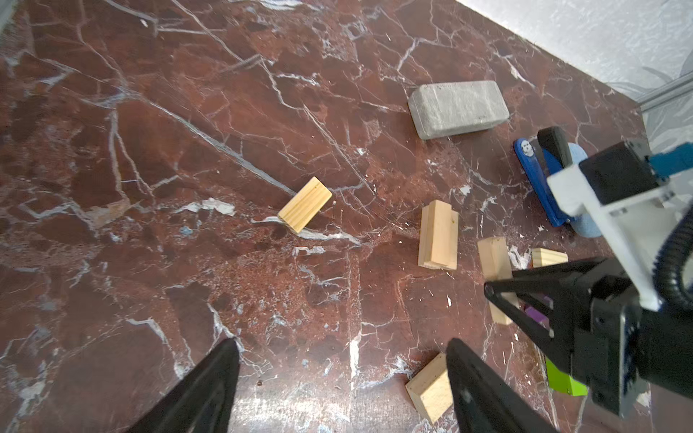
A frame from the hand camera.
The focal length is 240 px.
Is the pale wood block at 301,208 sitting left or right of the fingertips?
Left
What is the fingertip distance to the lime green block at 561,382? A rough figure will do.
Around 402 millimeters
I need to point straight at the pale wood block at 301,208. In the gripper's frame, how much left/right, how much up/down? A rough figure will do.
45 millimeters to the left, 26 millimeters down
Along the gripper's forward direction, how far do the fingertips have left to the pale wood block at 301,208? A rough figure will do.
Around 184 millimeters
